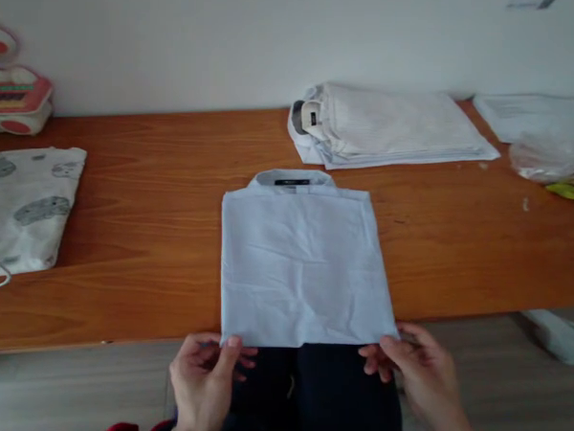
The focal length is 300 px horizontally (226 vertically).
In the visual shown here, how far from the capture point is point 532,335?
959 millimetres

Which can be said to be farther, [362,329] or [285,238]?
[285,238]

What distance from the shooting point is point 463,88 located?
0.754 metres

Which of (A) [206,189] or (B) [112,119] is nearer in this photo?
(A) [206,189]

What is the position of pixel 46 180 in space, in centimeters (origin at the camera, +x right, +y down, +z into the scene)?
(-41.8, -8.2, 47.0)

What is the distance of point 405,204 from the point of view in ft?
1.759

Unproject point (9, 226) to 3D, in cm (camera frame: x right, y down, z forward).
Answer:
(-43.1, 2.4, 41.3)

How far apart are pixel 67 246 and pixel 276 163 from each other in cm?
40.2

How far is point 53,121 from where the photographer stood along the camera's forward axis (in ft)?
1.979

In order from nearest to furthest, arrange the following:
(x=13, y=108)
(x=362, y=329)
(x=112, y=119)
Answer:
(x=362, y=329) → (x=13, y=108) → (x=112, y=119)

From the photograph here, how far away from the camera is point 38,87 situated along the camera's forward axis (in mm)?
510

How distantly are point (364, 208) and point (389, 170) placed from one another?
147 mm

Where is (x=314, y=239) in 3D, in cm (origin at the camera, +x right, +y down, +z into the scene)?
(4.0, 4.8, 45.3)

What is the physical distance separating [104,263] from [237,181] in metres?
0.282

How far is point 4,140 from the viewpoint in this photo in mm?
553

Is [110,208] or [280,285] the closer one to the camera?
[280,285]

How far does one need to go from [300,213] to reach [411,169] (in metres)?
0.262

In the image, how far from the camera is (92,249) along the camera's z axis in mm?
426

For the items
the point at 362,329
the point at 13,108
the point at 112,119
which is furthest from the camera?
the point at 112,119

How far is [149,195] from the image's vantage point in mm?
494

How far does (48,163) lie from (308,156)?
483 millimetres

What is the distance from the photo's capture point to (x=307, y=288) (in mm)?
401

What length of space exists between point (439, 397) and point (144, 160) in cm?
61.9
